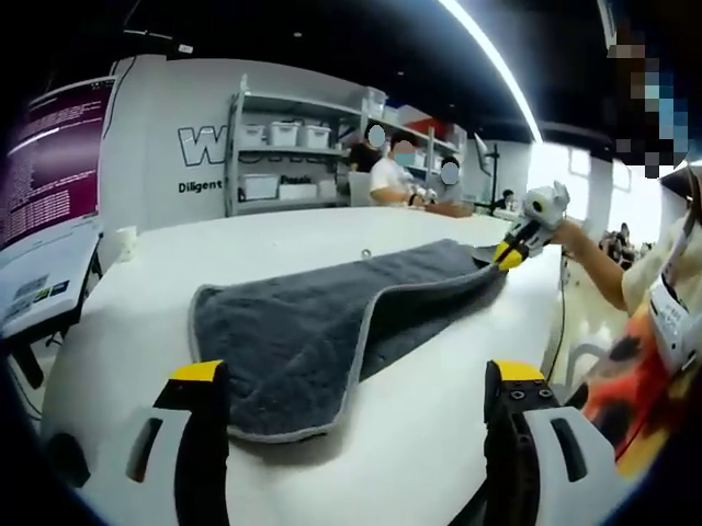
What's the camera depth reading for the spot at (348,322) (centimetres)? 26.5 centimeters
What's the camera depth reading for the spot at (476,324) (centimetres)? 27.8 centimeters
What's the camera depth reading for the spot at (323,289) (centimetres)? 34.7 centimeters
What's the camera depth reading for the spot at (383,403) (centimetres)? 16.7 centimeters
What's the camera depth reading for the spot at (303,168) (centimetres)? 285.3 centimeters
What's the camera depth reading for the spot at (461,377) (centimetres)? 19.1 centimeters
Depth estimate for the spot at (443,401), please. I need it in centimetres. 16.6 centimeters
